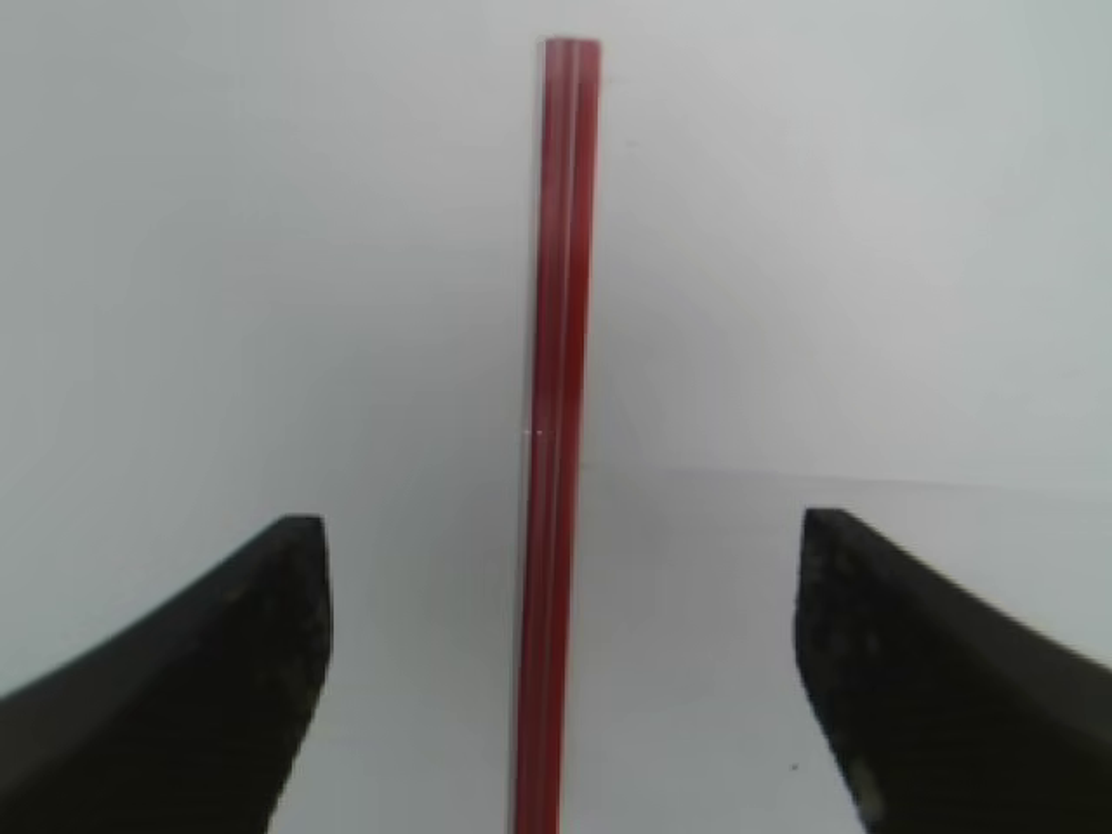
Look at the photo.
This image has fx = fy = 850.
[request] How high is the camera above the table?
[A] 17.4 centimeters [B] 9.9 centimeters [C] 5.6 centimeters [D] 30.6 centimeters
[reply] [A]
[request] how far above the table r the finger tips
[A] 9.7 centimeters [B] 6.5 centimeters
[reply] [B]
